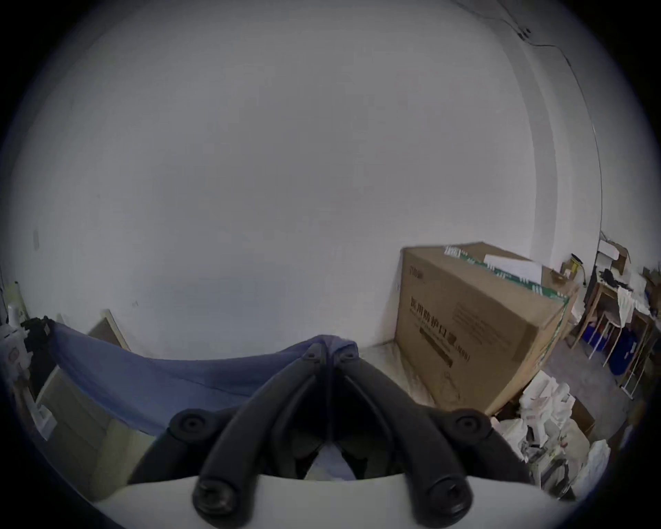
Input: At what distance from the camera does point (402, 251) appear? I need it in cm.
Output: 77.5 cm
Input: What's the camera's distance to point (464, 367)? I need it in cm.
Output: 44.6 cm
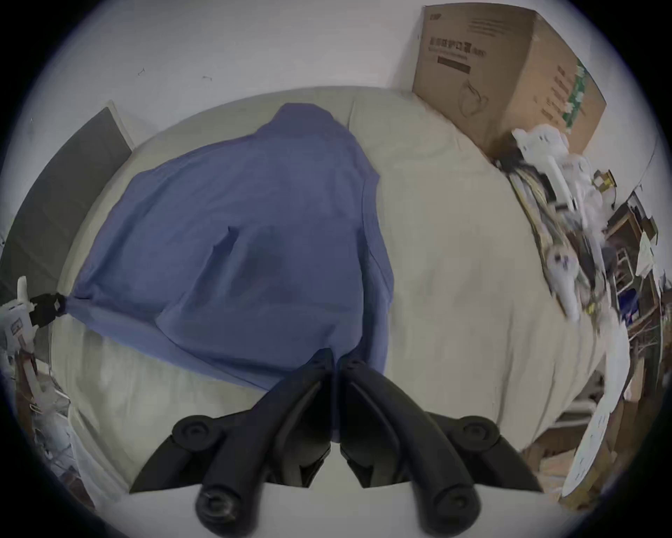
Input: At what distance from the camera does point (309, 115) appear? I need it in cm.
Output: 40.0 cm
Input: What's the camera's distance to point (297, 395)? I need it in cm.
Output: 6.7 cm
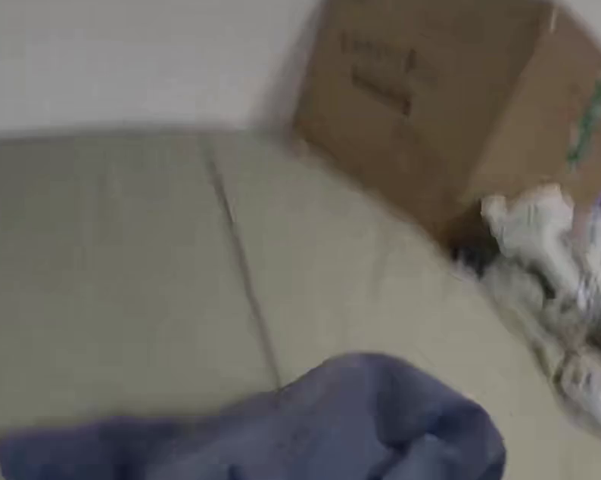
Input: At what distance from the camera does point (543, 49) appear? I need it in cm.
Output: 59.5 cm
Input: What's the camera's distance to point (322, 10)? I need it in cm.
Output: 103.8 cm
